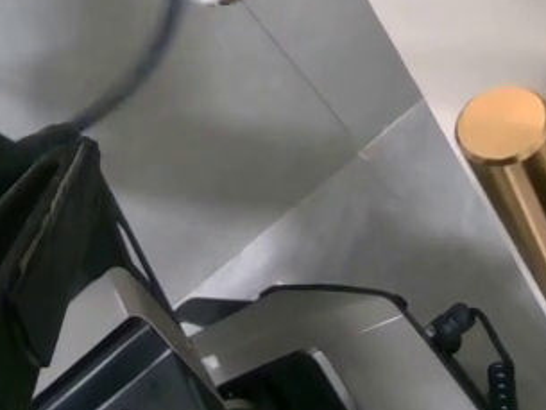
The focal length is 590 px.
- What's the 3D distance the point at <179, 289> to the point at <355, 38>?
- 20.1 in
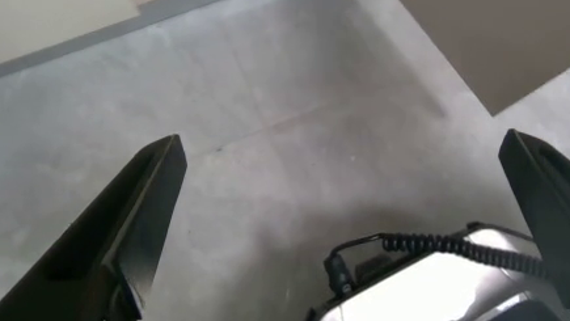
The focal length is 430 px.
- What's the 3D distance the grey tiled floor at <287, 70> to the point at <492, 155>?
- 15.9 in
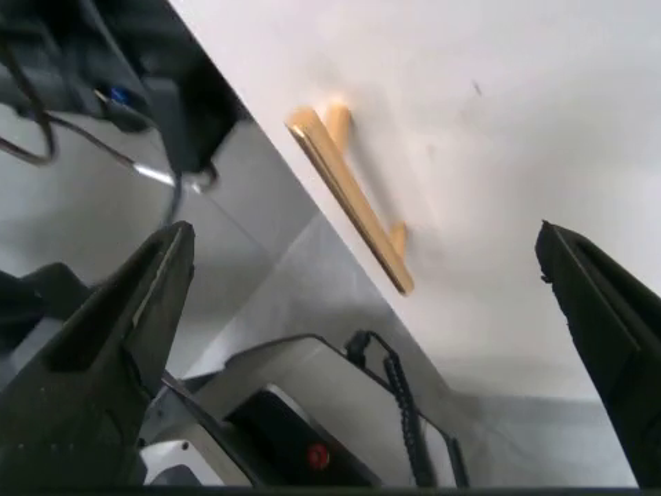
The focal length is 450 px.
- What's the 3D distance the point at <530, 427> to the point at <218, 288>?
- 24.9 in
